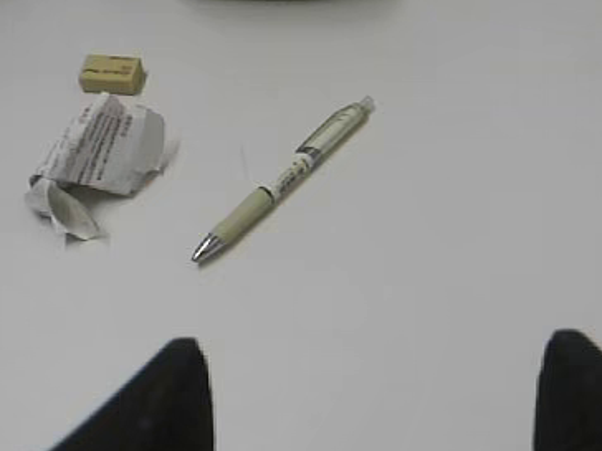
is the spot at (252, 30) more distant from the lens than the spot at (356, 265)
True or false? true
Order the spot at (410, 0) and the spot at (40, 385) by distance to the camera: which is closest? Reply in plain English. I'd say the spot at (40, 385).
Please report the distance between the lens and the spot at (116, 296). Reply in plain English. Depth: 0.404 m.
Need to know the nearer one: the spot at (571, 308) or the spot at (376, 177). Reply in plain English. That would be the spot at (571, 308).
